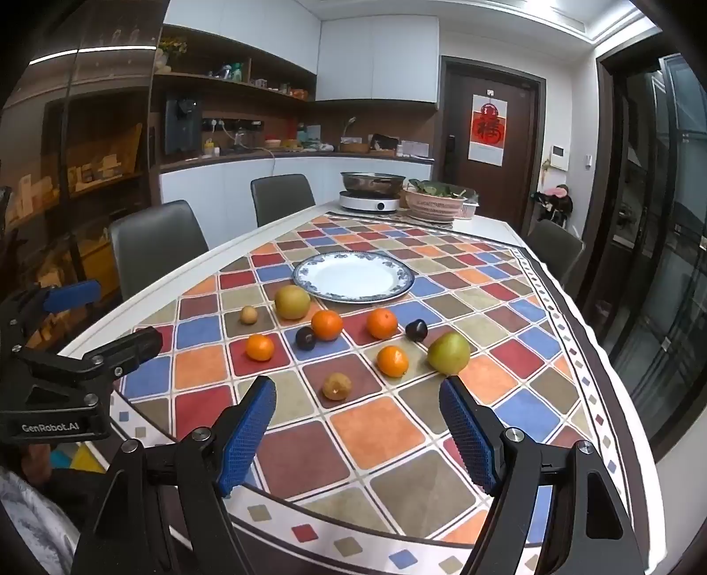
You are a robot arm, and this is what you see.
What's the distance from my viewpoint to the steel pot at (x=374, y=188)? Somewhere near 95.0cm.
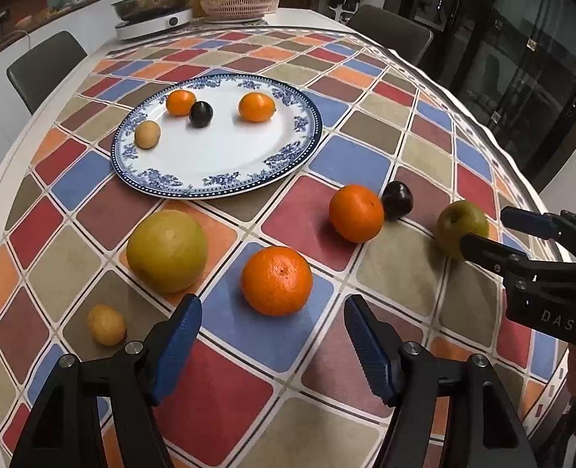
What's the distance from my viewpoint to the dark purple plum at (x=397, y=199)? Somewhere near 18.5cm.
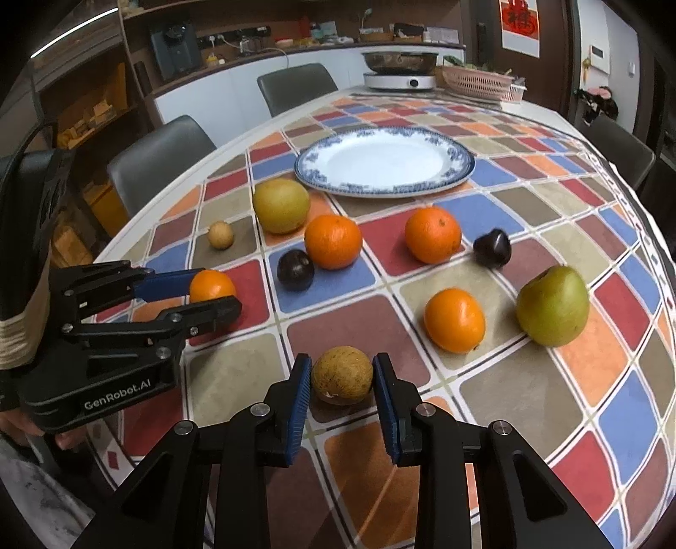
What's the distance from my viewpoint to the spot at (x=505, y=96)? Somewhere near 58.7cm.
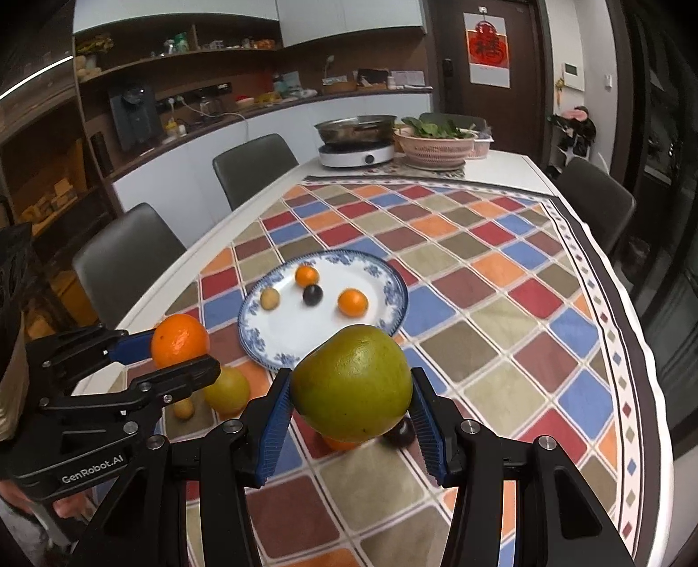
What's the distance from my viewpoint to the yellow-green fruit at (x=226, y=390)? Somewhere near 22.8cm.
